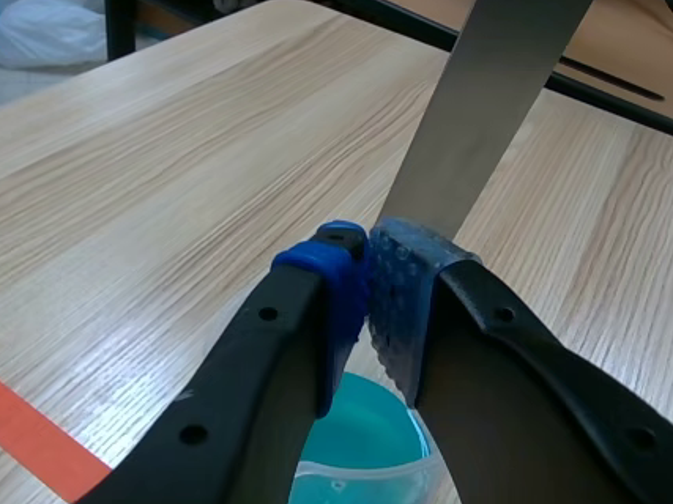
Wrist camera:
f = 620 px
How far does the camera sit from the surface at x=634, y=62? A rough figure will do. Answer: 724 millimeters
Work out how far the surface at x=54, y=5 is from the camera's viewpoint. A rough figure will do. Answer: 1959 millimeters
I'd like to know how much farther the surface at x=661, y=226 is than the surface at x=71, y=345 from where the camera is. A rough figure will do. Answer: 164 millimeters
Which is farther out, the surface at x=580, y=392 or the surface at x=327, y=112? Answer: the surface at x=327, y=112
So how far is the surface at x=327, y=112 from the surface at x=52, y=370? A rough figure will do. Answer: 311 millimeters
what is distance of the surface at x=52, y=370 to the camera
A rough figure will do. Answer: 291 millimeters
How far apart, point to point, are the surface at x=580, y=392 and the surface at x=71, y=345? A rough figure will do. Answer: 280 millimeters
